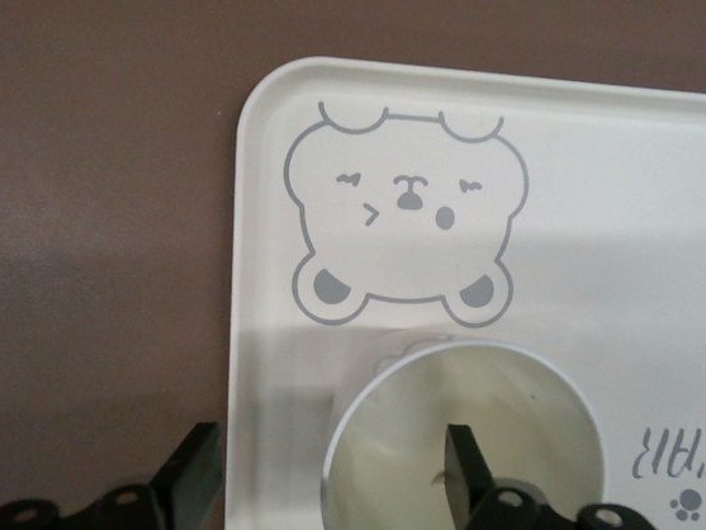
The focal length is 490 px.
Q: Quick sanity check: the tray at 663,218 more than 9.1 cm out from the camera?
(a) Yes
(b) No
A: (a) Yes
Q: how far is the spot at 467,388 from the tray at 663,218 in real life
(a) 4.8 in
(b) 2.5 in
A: (a) 4.8 in
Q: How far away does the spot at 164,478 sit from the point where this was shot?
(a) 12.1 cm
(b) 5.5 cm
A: (a) 12.1 cm
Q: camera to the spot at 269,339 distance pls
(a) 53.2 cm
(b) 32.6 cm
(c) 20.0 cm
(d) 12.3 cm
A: (c) 20.0 cm
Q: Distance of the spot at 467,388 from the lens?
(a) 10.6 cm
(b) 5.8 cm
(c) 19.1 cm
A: (c) 19.1 cm
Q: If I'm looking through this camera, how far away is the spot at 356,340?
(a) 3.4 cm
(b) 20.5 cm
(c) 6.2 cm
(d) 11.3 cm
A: (b) 20.5 cm
